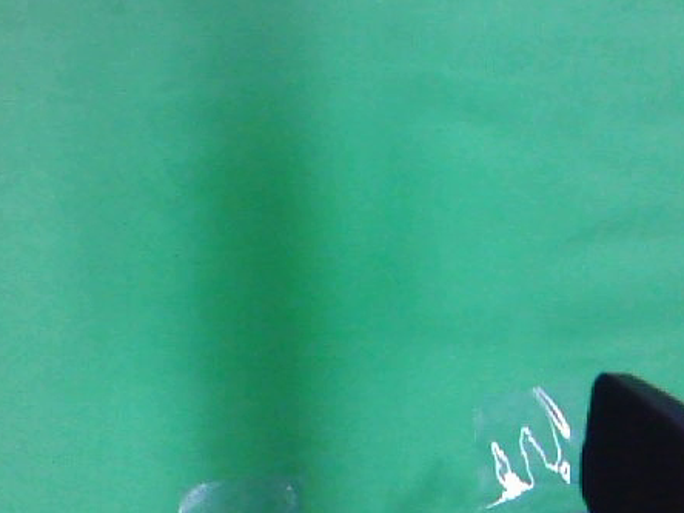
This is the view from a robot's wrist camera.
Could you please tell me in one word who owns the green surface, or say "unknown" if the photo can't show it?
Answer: Unknown
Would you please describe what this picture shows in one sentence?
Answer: The picture shows a green surface with a soft darker band across it, shiny clear patches near the bottom, and a dark object at the lower right edge.
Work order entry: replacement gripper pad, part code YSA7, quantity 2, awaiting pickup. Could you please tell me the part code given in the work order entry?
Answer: The part code is YSA7.
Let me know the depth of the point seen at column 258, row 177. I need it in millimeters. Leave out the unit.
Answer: 364
